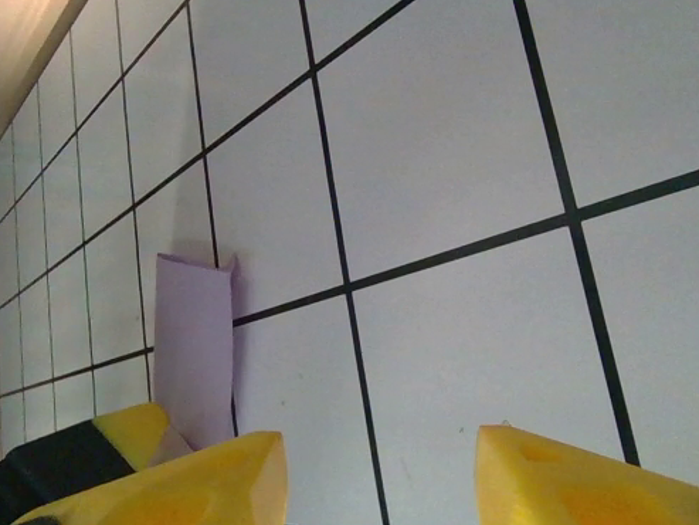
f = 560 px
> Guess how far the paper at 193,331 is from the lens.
32cm
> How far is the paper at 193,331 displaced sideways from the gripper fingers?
10cm to the left
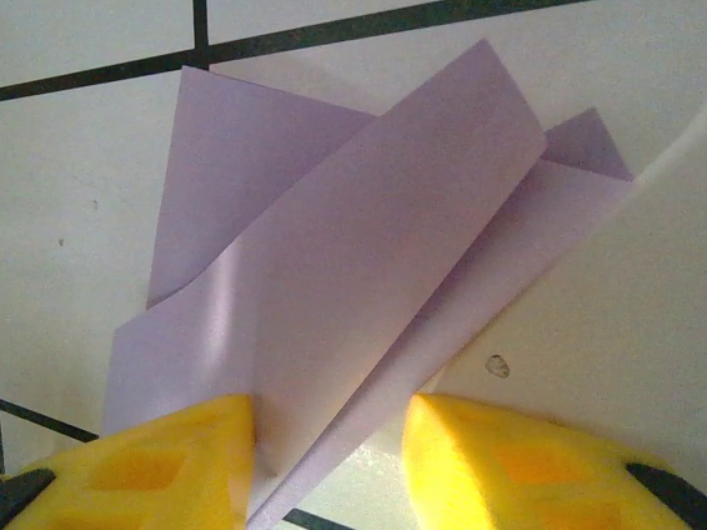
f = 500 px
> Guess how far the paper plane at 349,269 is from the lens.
9cm
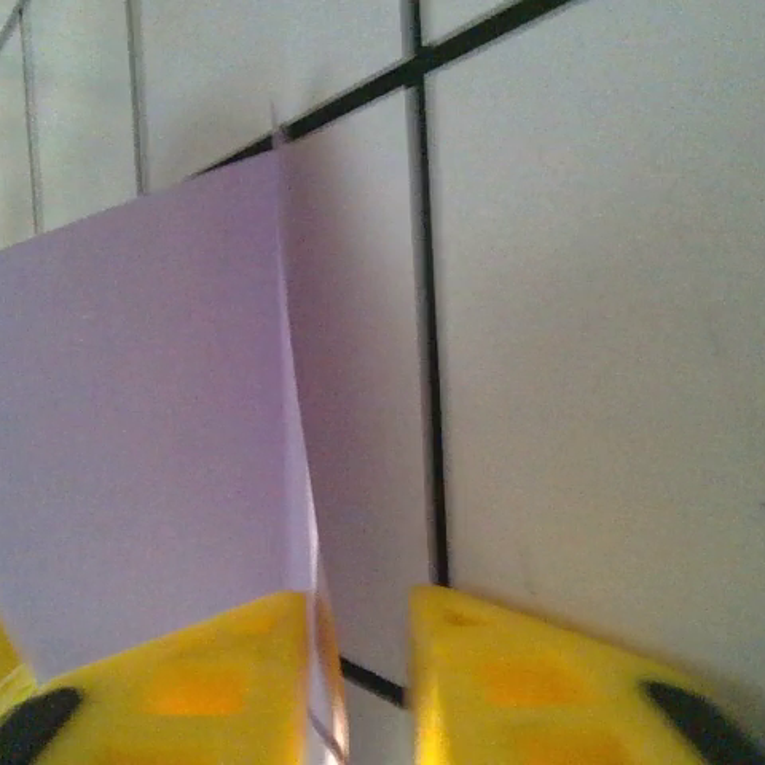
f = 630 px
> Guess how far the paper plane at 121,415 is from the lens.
12cm
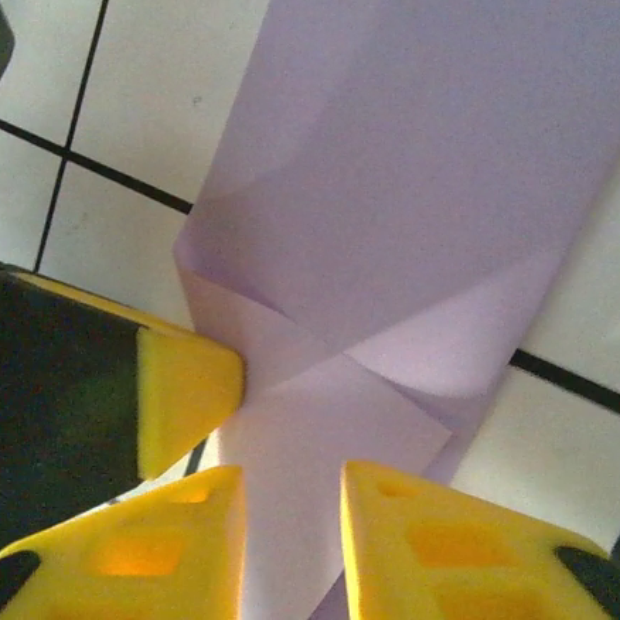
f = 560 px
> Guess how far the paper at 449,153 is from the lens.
12cm
